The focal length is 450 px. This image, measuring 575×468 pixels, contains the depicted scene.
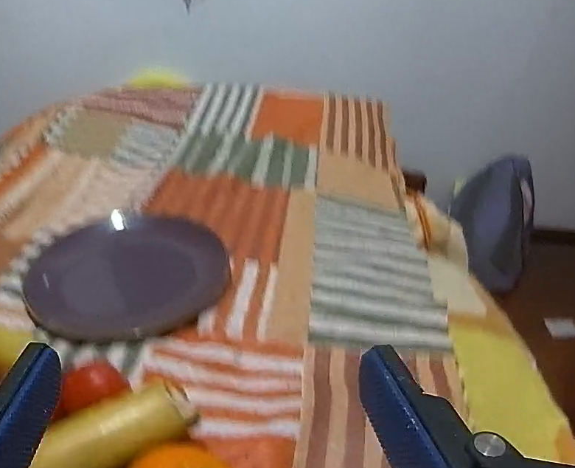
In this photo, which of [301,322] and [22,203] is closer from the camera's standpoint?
[301,322]

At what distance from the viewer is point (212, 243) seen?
0.437 metres

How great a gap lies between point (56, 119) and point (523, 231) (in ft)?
4.568

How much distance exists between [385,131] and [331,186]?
234 mm

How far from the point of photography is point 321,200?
1.925 ft

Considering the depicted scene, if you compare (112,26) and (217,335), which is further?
(112,26)

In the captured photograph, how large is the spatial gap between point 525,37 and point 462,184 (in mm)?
597

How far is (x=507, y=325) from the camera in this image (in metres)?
0.449

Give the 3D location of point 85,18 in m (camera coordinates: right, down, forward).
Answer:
(-0.632, -0.715, 1.265)

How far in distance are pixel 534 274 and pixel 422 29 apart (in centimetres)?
98.2

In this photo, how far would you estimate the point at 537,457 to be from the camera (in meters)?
0.302

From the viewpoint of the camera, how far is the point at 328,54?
4.564 ft

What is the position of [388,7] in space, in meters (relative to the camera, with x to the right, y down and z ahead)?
(0.350, -0.718, 1.316)

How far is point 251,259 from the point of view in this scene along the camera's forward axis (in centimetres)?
45.0

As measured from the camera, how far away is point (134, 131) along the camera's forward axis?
0.654 metres

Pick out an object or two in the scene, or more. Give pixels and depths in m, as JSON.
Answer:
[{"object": "backpack", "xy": [497, 220], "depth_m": 1.383}, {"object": "banana", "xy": [103, 445], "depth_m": 0.205}]

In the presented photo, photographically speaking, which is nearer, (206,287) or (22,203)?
(206,287)

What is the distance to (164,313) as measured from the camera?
13.98 inches
